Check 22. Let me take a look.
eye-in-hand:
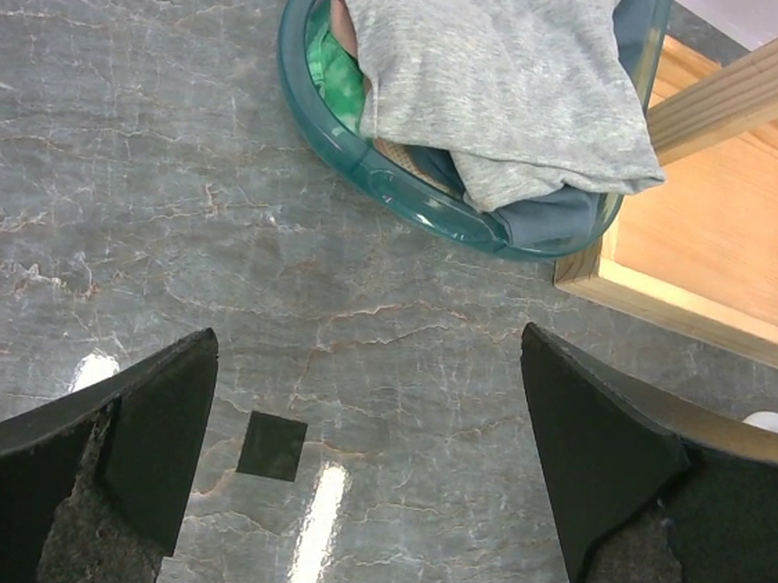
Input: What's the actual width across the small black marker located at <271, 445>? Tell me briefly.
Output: I'd say 3.6 centimetres.
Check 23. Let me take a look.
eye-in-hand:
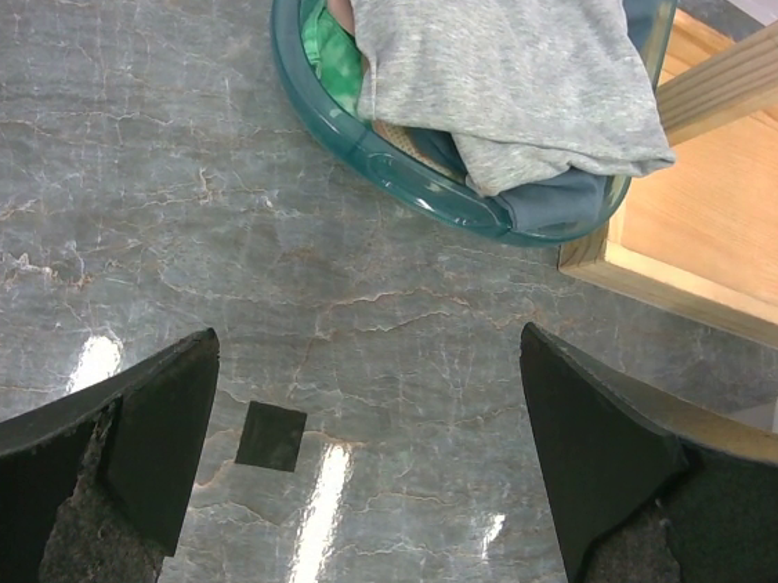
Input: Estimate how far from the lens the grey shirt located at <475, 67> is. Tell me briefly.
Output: Estimated at 29.7 centimetres.
